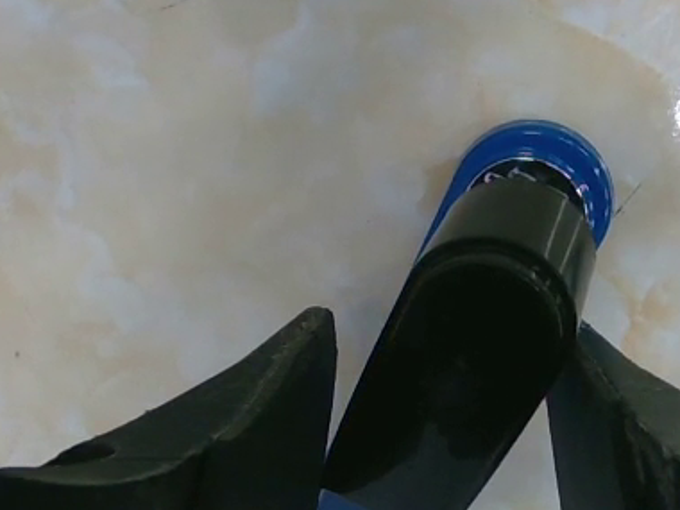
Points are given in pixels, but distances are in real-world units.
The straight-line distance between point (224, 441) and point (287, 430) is 2.7 cm.
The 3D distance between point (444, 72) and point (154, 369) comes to 11.7 cm.
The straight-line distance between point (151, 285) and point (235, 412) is 11.3 cm.
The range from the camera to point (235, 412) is 9.3 cm.
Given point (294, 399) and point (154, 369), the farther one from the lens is point (154, 369).
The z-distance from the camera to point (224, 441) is 8.2 cm.
